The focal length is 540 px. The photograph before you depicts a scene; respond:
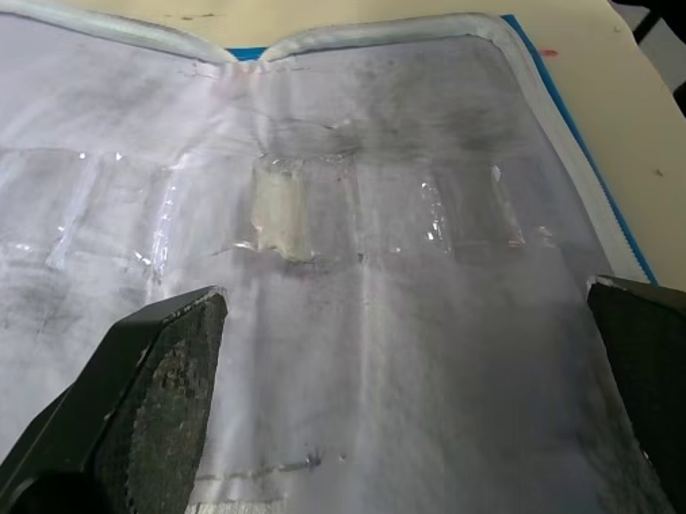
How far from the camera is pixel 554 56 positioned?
16.4 centimetres

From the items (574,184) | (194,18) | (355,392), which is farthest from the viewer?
(194,18)

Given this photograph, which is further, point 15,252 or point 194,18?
point 194,18

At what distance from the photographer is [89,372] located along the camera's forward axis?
0.07 meters

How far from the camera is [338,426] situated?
0.09 m

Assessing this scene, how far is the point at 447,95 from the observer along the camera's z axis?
14.5 centimetres

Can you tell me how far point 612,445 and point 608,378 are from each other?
0.01 meters

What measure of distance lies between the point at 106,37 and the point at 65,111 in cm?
4.0

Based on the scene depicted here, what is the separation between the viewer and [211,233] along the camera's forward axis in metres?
0.11

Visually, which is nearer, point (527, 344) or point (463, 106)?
point (527, 344)

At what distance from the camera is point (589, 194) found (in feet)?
0.39

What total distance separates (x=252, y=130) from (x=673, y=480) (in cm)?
11.5

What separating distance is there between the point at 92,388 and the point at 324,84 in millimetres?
113

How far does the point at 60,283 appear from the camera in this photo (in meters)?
0.10

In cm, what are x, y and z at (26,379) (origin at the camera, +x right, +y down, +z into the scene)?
(-5.4, 2.1, 9.4)

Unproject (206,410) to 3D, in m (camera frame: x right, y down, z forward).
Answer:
(-0.022, 0.025, 0.088)

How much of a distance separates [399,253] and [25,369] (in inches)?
2.81

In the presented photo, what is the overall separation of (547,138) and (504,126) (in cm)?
1.1

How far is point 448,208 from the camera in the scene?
0.12m

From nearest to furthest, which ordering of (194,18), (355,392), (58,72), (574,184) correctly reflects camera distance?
(355,392) < (574,184) < (58,72) < (194,18)

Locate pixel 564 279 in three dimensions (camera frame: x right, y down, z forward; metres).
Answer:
(0.044, 0.004, 0.106)

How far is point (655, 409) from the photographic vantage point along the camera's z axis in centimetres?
7.6
